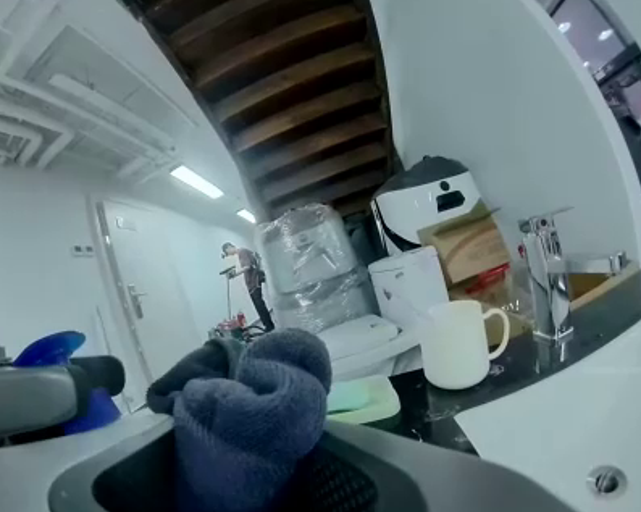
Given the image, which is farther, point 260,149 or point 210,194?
point 210,194

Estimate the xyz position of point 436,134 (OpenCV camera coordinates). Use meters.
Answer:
(0.773, -0.775, 1.562)

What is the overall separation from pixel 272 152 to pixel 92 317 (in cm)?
193.4

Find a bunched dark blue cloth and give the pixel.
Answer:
(246, 436)

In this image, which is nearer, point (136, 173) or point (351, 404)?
point (351, 404)

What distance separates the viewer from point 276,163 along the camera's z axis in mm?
1954

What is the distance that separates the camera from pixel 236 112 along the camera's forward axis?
1496 mm

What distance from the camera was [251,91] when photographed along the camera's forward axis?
148.7cm

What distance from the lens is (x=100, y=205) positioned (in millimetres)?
1602

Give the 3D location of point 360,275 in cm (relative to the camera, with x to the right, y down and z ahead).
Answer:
(21.5, 10.0, 134.0)

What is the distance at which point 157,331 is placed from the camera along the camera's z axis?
181.5 centimetres

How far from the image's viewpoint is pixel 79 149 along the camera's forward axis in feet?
4.629

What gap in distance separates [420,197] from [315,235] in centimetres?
55.4

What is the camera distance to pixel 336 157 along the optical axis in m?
2.147

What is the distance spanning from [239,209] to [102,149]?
2928mm

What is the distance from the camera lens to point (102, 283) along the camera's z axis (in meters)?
1.420

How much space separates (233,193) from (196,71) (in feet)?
8.236

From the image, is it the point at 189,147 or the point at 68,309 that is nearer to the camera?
the point at 68,309
